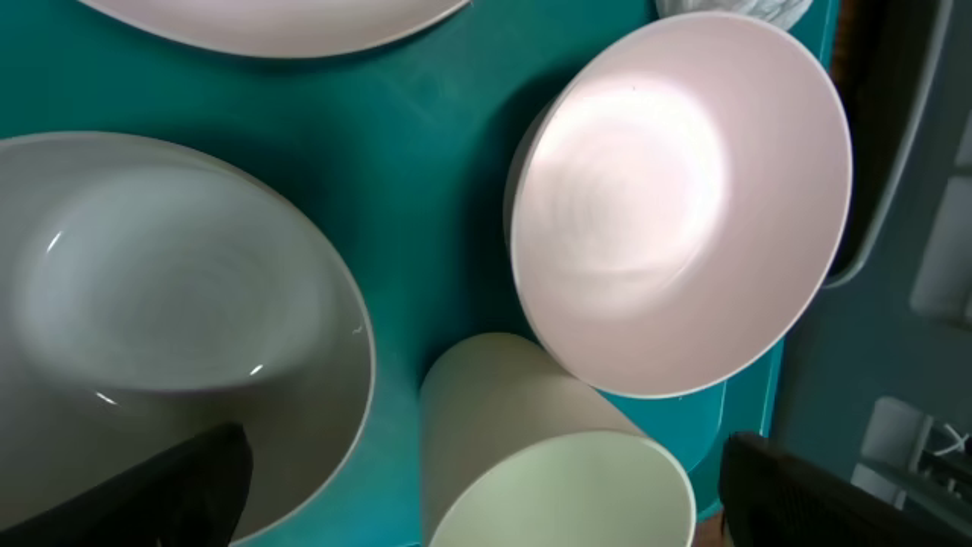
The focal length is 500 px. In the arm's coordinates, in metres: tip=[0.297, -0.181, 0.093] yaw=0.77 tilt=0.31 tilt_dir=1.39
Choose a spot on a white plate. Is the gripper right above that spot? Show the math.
White plate: at (292, 29)
Going straight down, the gripper lands at: (420, 295)
Error right in the picture ≈ -0.036 m
Error up in the picture ≈ 0.088 m
Picture right, in the arm's axes = (cos(yaw), sin(yaw)) = (cos(0.77), sin(0.77)) = (0.718, 0.696)
Picture up, in the arm's axes = (-sin(yaw), cos(yaw)) = (-0.696, 0.718)
Move = error right * picture right + error up * picture up = -0.036 * (0.718, 0.696) + 0.088 * (-0.696, 0.718) = (-0.087, 0.038) m
Target = tip + move = (0.297, -0.181) + (-0.087, 0.038) = (0.210, -0.143) m
Distance to move = sqrt((-0.087)^2 + 0.038^2) = 0.095 m
Lined up (within 0.02 m)? 0.095 >= 0.02, so no
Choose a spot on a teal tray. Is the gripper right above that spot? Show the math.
Teal tray: at (375, 131)
Going straight down, the gripper lands at: (420, 295)
Error right in the picture ≈ -0.014 m
Error up in the picture ≈ 0.059 m
Picture right, in the arm's axes = (cos(yaw), sin(yaw)) = (cos(0.77), sin(0.77)) = (0.718, 0.696)
Picture up, in the arm's axes = (-sin(yaw), cos(yaw)) = (-0.696, 0.718)
Move = error right * picture right + error up * picture up = -0.014 * (0.718, 0.696) + 0.059 * (-0.696, 0.718) = (-0.051, 0.033) m
Target = tip + move = (0.297, -0.181) + (-0.051, 0.033) = (0.246, -0.148) m
Distance to move = sqrt((-0.051)^2 + 0.033^2) = 0.061 m
Lined up (within 0.02 m)? 0.061 >= 0.02, so no
